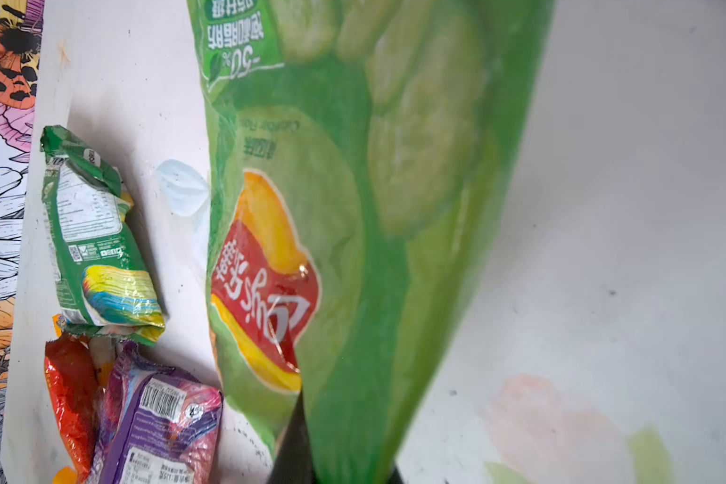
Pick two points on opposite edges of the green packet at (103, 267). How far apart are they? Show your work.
Actual size ≈ 13.9 cm
Edge pixels: (84, 142), (114, 336)
Size in pixels = √((114 − 84)² + (336 − 142)²) = 196 px
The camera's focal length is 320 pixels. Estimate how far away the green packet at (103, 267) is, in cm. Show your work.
Distance = focal length × actual size ÷ size in pixels = 320 × 13.9 ÷ 196 = 22.7 cm
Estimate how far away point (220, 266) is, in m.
0.129
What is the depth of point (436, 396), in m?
0.134
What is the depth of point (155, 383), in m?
0.220
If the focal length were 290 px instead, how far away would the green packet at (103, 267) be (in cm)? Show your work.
Distance = focal length × actual size ÷ size in pixels = 290 × 13.9 ÷ 196 = 20.6 cm
